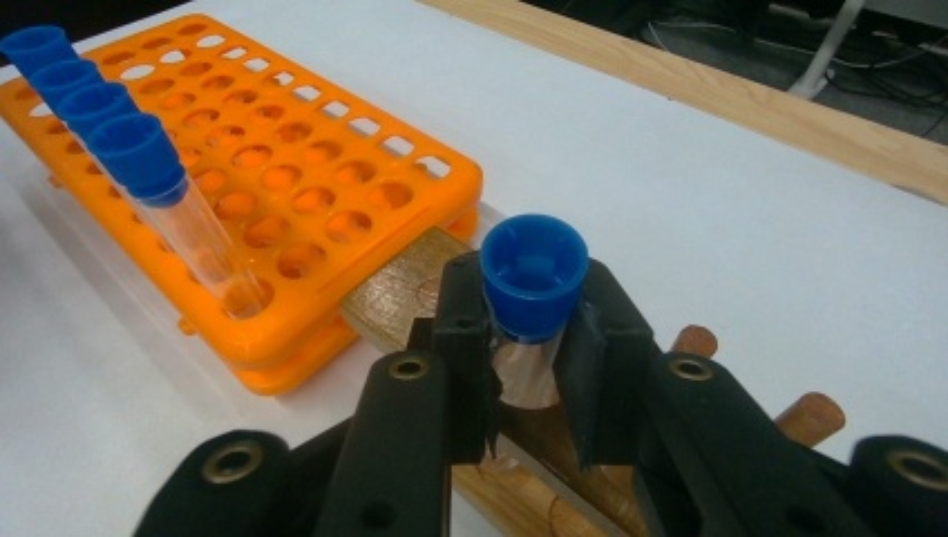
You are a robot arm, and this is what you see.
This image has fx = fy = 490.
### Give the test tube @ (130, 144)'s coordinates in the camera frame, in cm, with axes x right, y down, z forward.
(-8.2, -3.0, 11.6)

